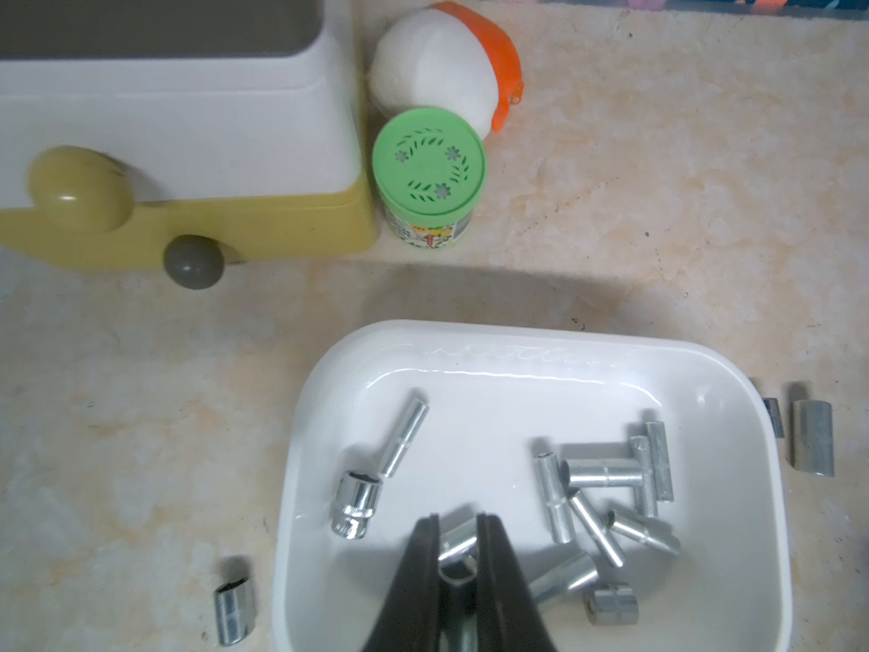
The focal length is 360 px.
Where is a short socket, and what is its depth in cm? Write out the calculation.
Position in the image: (356, 499)
Edge pixels: (334, 498), (374, 511)
Size in pixels = √((374 - 334)² + (511 - 498)²) = 42 px
True size ≈ 2.4 cm
Depth = focal length · true size / size in pixels = 360 · 2.4 / 42 = 20.6 cm
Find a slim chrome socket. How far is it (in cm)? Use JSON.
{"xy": [547, 467], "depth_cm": 23.0}
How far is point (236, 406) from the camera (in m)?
0.226
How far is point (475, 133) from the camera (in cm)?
21.8
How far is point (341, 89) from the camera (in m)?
0.138
